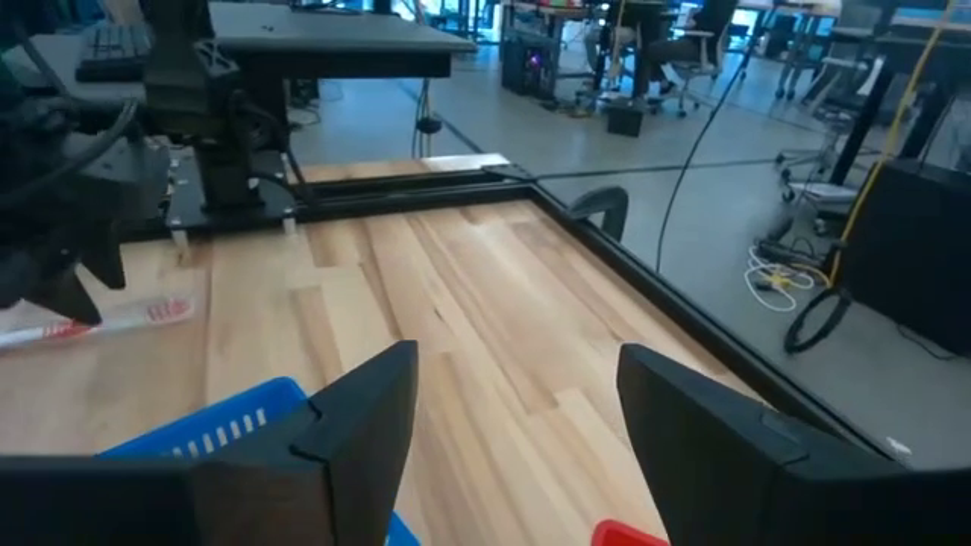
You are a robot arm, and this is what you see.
(1) How far must you still advance to be level with the blue basket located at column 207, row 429 (cm)?
Solution: 11.4
(2) By how much, and which way, is the blue basket off to the side of the gripper (cm)?
Solution: 15.4 left
